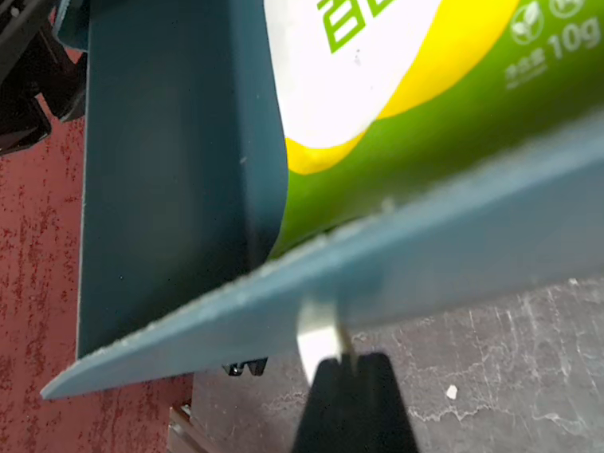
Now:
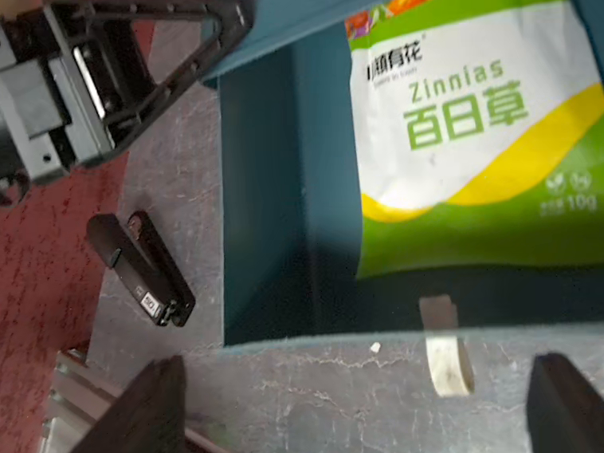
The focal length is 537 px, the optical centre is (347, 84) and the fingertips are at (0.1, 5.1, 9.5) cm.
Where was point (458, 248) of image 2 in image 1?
[396, 180]
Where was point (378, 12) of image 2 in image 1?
out of view
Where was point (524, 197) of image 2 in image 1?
[482, 67]
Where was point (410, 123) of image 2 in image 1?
[326, 15]
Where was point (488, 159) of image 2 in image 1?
[424, 24]
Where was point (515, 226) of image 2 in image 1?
[470, 119]
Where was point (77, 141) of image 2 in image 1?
out of view
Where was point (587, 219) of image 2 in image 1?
[585, 61]
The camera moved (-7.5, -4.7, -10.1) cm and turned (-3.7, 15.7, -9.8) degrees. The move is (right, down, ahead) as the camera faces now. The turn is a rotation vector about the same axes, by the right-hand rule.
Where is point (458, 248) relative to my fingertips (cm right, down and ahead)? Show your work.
In image 1: (396, 180)
Lens distortion: small
With the camera's turn undone = (396, 180) rotated by (3.7, -15.7, 9.8) degrees = (234, 140)
Disparity in x = 234 - 458 = -224 px
Pixels from centre = 234 - 347 = -113 px
Depth = (focal length * move right - pixels from centre * move ahead) / disparity = (537 * (-7.5) - (-113) * (-10.1)) / (-224) = (-4027.5 - 1141.3) / (-224) = -5168.8 / (-224) = 23.1 cm
Right of the camera ≈ 4.8 cm
Down from the camera ≈ 6.6 cm
Offset = (right, down, depth) - fingertips = (4.8, 6.6, 23.1) - (0.1, 5.1, 9.5) = (4.7, 1.5, 13.6) cm
Is that point where the fingertips would close? no
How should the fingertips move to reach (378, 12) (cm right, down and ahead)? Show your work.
In image 1: out of view, so can't triangulate
Estimated depth ≈ 27.0 cm
Right of the camera ≈ 1.5 cm
Down from the camera ≈ -3.4 cm
Offset = (right, down, depth) - fingertips = (1.5, -3.4, 27.0) - (0.1, 5.1, 9.5) = (1.4, -8.5, 17.5) cm
Is that point where the fingertips would close? no
